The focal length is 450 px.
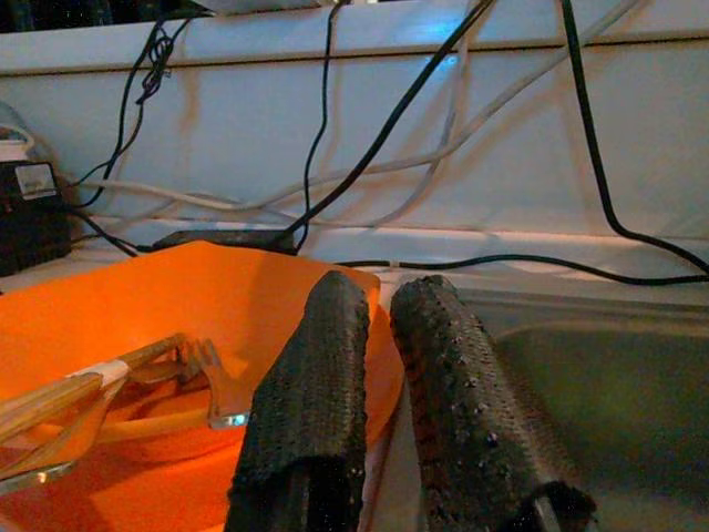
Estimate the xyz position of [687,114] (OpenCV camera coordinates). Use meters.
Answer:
(0.260, -0.114, 0.341)

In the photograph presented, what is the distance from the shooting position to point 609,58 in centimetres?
34.1

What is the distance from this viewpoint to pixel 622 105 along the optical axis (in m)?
0.349

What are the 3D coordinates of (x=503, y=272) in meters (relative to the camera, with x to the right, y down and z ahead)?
(0.139, 0.010, 0.406)

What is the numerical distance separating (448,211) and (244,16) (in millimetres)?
253

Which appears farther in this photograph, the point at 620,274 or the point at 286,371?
the point at 620,274

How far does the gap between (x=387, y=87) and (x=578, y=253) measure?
223 mm

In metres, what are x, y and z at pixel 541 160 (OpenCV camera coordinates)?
(0.162, -0.087, 0.378)

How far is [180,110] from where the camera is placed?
17.45 inches

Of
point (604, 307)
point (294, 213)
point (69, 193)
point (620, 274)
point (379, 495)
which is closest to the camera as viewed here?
point (379, 495)

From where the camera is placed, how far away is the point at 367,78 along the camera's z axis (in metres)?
0.383

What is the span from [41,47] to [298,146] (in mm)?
284

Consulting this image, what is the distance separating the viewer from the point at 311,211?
0.388 m

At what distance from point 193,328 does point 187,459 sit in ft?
0.391

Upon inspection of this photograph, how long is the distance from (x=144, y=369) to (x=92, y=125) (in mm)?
368

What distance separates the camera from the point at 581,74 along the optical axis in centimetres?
28.5

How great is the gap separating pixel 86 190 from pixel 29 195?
5.9cm

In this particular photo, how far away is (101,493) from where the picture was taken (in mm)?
163

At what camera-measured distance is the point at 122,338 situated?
10.55 inches

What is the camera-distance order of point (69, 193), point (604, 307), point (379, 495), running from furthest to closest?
1. point (69, 193)
2. point (604, 307)
3. point (379, 495)

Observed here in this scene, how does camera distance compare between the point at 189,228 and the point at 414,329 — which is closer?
the point at 414,329

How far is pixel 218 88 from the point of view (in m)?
0.424
